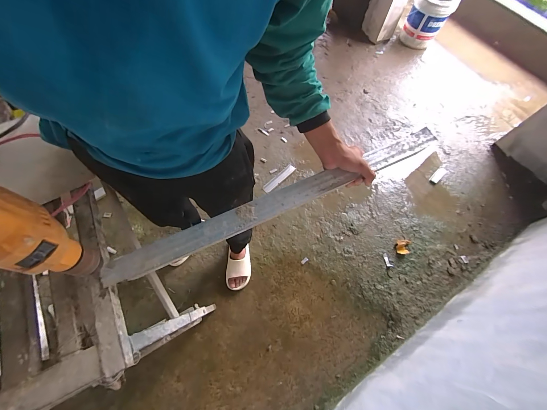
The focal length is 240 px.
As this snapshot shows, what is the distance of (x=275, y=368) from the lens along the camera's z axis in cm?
103.7

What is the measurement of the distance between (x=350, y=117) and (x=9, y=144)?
1.676 meters

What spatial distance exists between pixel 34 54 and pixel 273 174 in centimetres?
126.7

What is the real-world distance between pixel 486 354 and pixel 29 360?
1015 mm

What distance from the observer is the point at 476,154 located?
161.2 cm

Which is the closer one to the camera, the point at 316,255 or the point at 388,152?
the point at 388,152

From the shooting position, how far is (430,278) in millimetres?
1193

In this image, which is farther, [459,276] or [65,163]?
[459,276]

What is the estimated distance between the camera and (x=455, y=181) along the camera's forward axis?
149.0 cm

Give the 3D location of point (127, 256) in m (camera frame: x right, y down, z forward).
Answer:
(-0.260, 0.092, 0.431)

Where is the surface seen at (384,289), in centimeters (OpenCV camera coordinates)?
(53.3, 40.9, 116.0)

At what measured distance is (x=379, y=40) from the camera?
194.3cm

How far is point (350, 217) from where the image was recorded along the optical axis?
1.343 m

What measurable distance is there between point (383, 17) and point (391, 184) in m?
1.336

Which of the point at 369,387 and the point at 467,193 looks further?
the point at 467,193

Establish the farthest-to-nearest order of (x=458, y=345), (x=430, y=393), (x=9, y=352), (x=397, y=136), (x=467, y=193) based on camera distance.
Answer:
(x=397, y=136)
(x=467, y=193)
(x=458, y=345)
(x=430, y=393)
(x=9, y=352)

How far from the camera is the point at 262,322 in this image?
111.4 cm

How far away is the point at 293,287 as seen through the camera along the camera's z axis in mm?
1185

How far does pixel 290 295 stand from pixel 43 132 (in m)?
1.053

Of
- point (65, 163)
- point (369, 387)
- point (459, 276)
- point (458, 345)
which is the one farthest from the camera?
point (459, 276)

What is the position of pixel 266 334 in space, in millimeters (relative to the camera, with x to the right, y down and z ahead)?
(-34, 589, 1093)

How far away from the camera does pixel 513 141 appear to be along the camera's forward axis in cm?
147.5

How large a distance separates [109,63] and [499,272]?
1.479m
